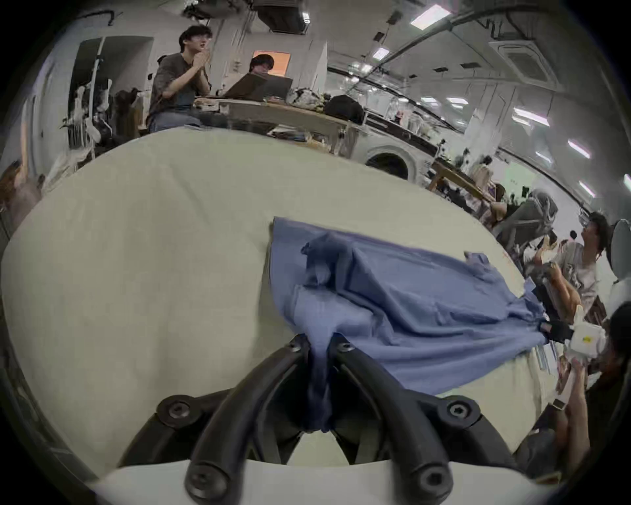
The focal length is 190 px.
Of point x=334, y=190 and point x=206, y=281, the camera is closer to point x=206, y=281.
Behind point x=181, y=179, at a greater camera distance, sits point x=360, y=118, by 0.65 m.
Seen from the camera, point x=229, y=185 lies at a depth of 0.33 m.
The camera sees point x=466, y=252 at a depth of 0.45 m.
